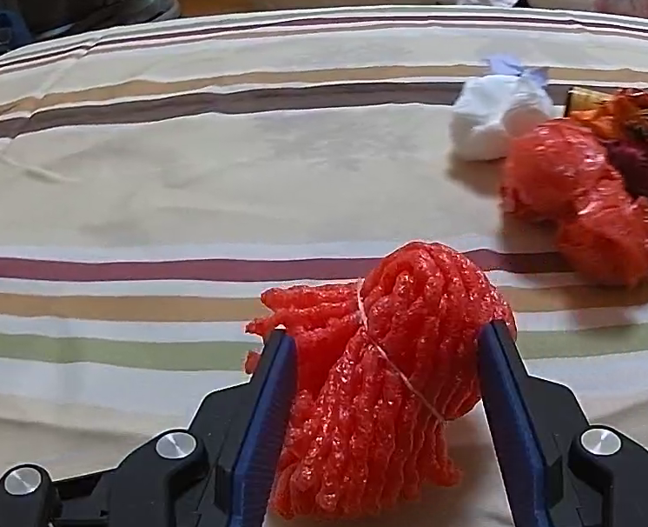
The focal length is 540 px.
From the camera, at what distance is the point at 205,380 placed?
17.1cm

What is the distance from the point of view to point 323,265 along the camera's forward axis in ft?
0.676

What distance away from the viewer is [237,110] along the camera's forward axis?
0.989 feet

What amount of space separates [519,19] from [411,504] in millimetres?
398

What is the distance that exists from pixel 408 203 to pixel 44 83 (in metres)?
0.317

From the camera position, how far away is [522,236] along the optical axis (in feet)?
0.682

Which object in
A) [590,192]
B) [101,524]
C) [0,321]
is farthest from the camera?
[0,321]

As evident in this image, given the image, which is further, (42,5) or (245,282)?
(42,5)

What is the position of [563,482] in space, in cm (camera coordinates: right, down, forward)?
(3.5, 3.4, 7.0)

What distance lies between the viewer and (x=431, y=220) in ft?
0.720

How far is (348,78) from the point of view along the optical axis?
0.323 m

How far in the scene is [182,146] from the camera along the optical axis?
0.909 feet

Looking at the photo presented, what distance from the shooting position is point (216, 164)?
0.858 ft

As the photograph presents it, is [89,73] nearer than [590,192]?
No

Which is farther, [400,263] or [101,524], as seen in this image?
[400,263]

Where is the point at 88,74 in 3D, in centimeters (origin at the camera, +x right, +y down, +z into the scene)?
(-18.9, -14.2, 37.0)

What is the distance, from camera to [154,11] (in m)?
2.110

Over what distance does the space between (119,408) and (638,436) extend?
0.545 feet

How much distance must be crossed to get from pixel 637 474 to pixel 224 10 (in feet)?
8.414

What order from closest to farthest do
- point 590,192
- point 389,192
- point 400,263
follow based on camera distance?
point 400,263
point 590,192
point 389,192

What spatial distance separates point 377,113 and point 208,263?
137 mm

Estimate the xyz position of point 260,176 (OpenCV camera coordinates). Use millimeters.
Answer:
(-31, -41, 251)

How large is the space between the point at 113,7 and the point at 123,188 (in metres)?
2.452
